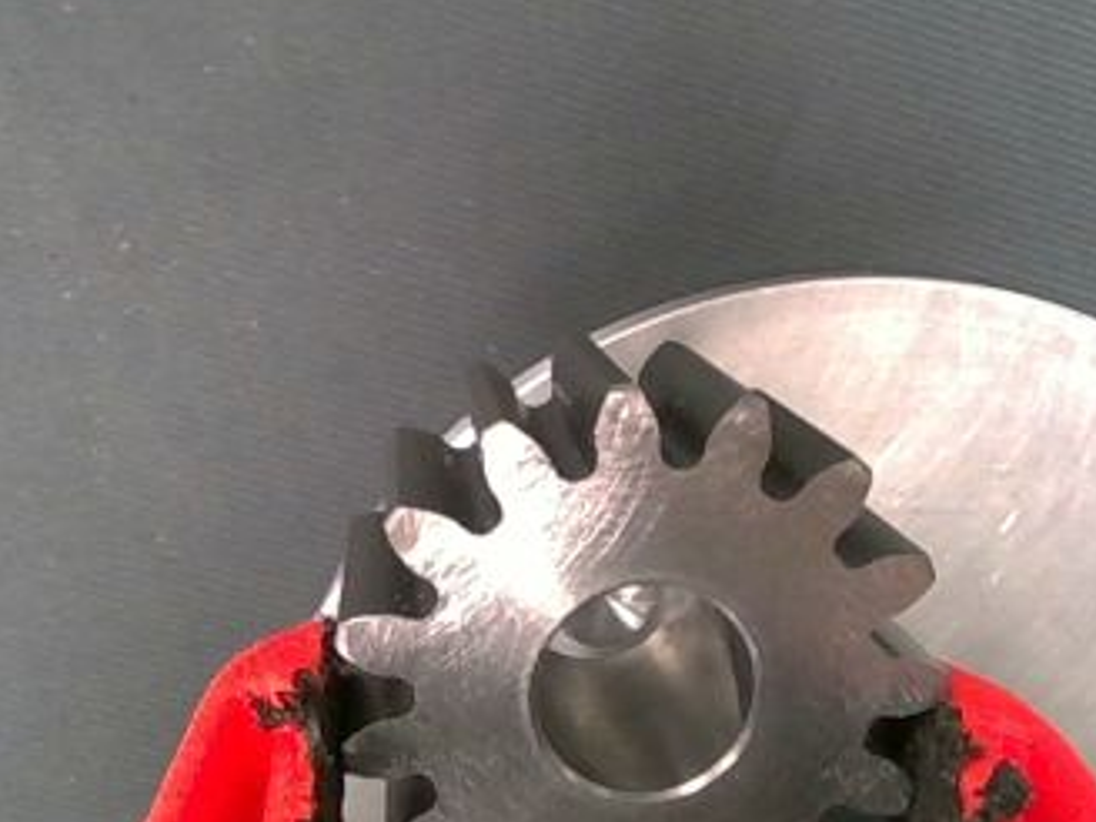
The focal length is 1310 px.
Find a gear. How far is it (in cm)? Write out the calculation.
Location: (706, 703)
Edge pixels: (355, 674), (890, 627)
Apparent size = sqrt((890 - 355)^2 + (674 - 627)^2) = 537 px
Actual size: about 3.6 cm
Depth = focal length * actual size / apparent size = 1310 * 3.6 / 537 = 8.8 cm
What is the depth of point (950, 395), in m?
0.14
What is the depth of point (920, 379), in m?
0.14
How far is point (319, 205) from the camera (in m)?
0.14
